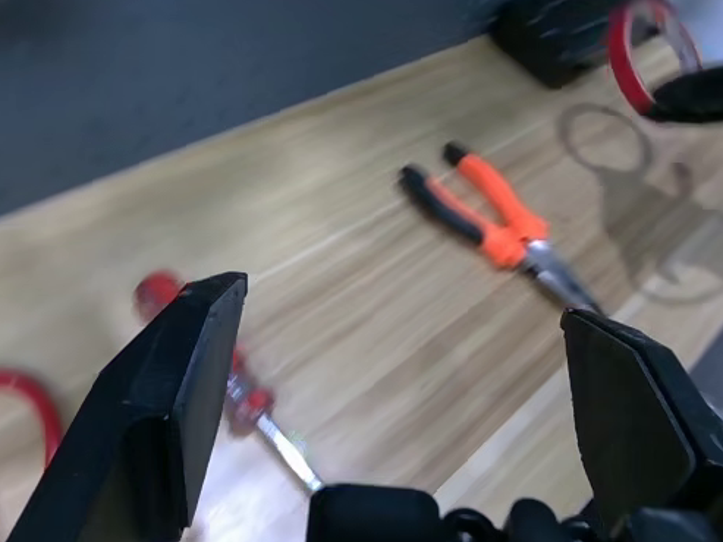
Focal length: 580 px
**Question:** Hey, which is nearer the camera, the spot at pixel (412, 0) or the spot at pixel (200, 427)?
**Answer:** spot at pixel (200, 427)

**Question:** Tell me the distance from the viewpoint to the spot at pixel (330, 191). [centimeters] Roughly is fine. Leave out the unit.
**Answer:** 35

**Question:** Report the depth value at the spot at pixel (75, 536). [centimeters] Roughly is fine. Leave out the unit.
**Answer:** 6

**Question:** How far off is the spot at pixel (536, 390) from whoever took this picture? [centimeters] Roughly is fine. Leave out the unit.
**Answer:** 29

**Question:** Figure out whether the spot at pixel (618, 410) or the spot at pixel (373, 306) is nearer the camera.
**Answer:** spot at pixel (618, 410)

**Question:** Give an estimate of the distance between the spot at pixel (200, 427) and the spot at pixel (75, 536). [centimeters] Roughly is fine. Leave out the unit.
**Answer:** 3

